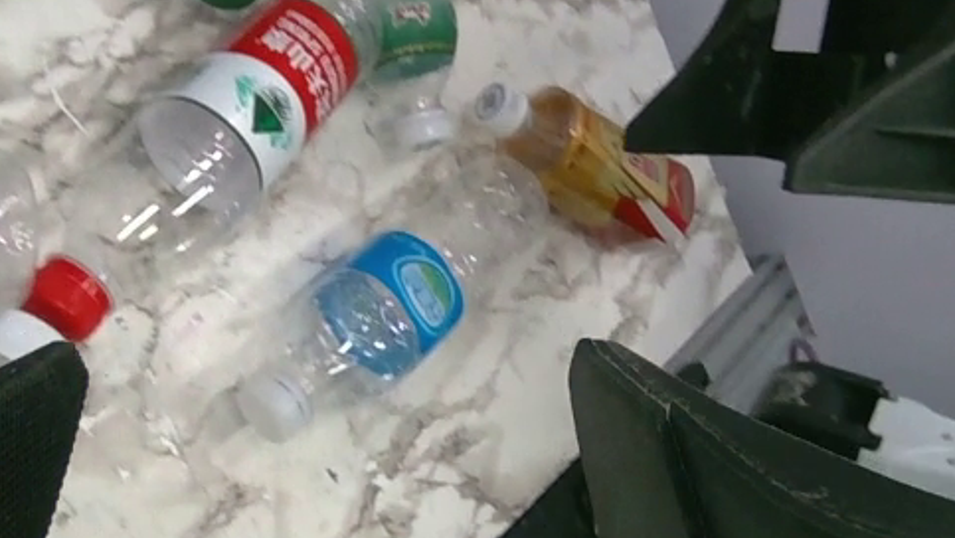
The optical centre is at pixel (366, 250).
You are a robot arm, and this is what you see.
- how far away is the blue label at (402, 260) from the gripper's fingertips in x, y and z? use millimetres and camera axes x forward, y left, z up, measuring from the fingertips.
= (268, -25, 14)
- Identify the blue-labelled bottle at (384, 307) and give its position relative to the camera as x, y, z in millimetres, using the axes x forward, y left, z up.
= (404, -9, -27)
